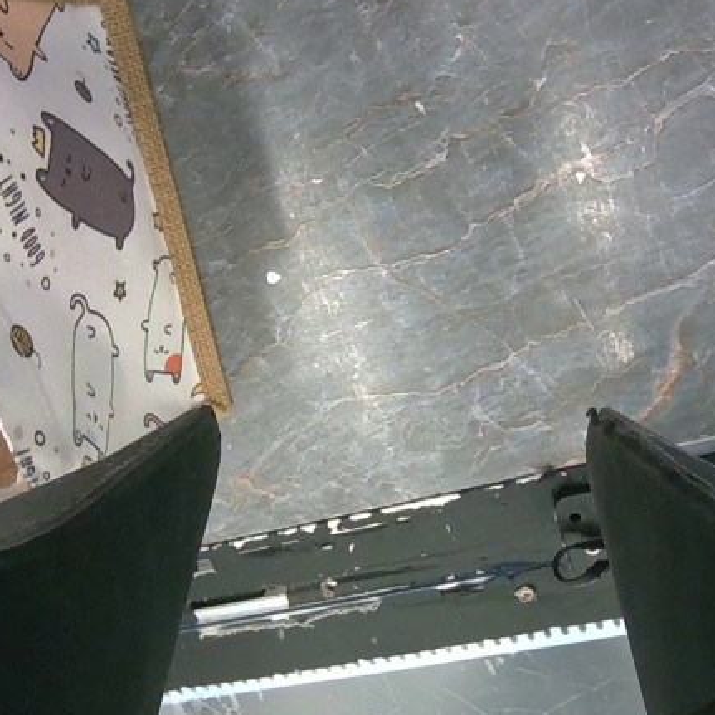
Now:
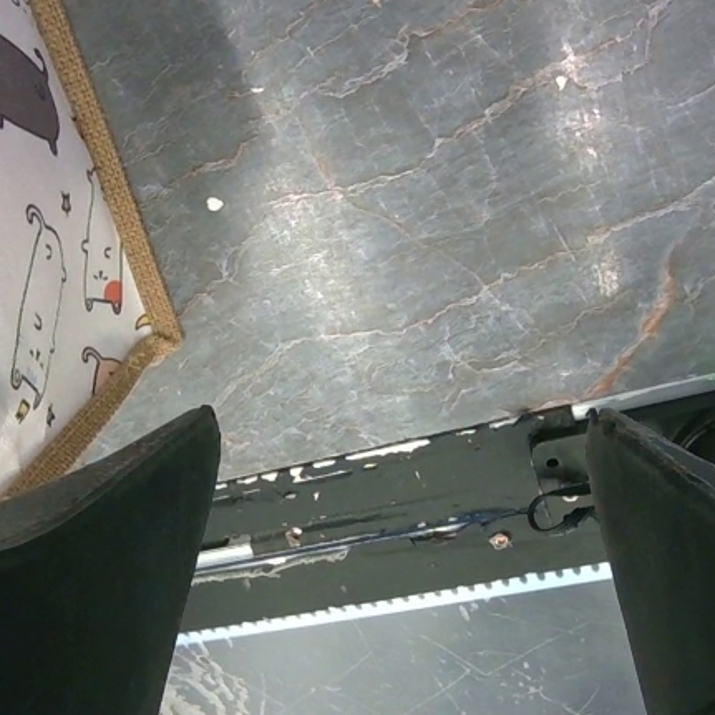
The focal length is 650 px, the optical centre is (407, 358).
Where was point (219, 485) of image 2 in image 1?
[261, 535]
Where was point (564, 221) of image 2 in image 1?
[584, 295]
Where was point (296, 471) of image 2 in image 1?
[333, 523]
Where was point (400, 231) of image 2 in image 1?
[437, 303]
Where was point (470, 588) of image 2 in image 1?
[496, 641]
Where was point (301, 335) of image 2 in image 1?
[344, 395]
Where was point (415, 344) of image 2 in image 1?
[448, 404]
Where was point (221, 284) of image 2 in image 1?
[274, 348]
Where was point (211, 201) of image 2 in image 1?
[270, 275]
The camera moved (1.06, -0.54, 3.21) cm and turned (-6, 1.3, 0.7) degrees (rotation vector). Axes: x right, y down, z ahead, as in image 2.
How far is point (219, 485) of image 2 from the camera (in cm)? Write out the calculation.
Match in image 1: (261, 535)
Lens distortion: small
Corrected for the turn = (261, 535) rotated by (6, -1.3, -0.7) degrees = (251, 466)
Disparity in x = 251 - 219 = 32 px
Pixels from centre = 251 - 407 = -156 px
Depth = (focal length × move right - pixels from centre × move ahead) / disparity = (650 × 1.06 - (-156) × 3.21) / 32 = (689 - (-500.76)) / 32 = 1189.76 / 32 = 37.2 cm
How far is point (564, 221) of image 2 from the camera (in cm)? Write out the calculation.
Match in image 1: (584, 295)
Lens distortion: small
Corrected for the turn = (584, 295) rotated by (6, -1.3, -0.7) degrees = (570, 224)
Disparity in x = 570 - 564 = 6 px, too small to triangulate
Depth by eye ≈ 28.4 cm
